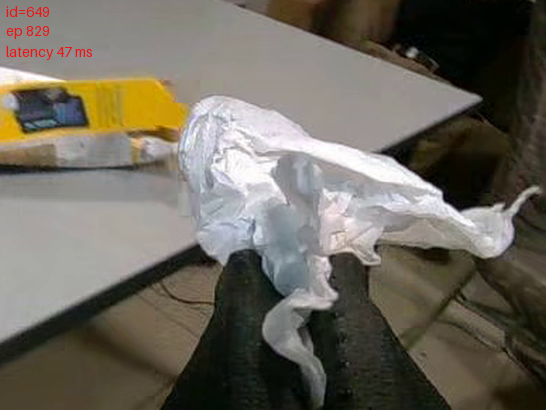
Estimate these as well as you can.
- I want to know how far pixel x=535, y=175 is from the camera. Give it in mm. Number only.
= 936
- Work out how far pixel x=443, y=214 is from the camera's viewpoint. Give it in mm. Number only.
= 100
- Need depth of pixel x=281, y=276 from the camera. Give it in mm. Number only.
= 83
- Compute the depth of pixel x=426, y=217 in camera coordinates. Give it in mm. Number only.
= 99
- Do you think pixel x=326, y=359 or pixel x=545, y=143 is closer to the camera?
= pixel x=326, y=359
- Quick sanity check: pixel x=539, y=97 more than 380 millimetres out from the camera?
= yep
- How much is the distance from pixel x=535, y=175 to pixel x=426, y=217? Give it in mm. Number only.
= 927
